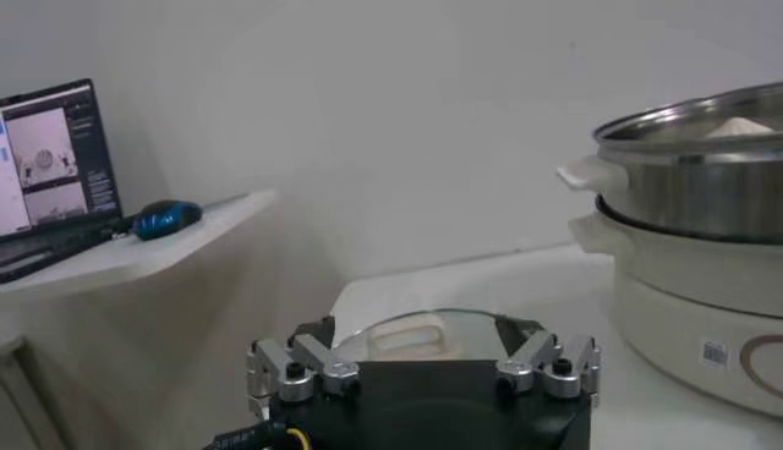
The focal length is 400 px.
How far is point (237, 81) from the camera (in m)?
0.711
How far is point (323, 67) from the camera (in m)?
0.684
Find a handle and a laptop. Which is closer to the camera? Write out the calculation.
Handle: at (591, 174), depth ≈ 36.0 cm
Laptop: at (61, 213), depth ≈ 72.7 cm
Compare the depths: 36.0 < 72.7
Closer: handle
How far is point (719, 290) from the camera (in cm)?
29.3
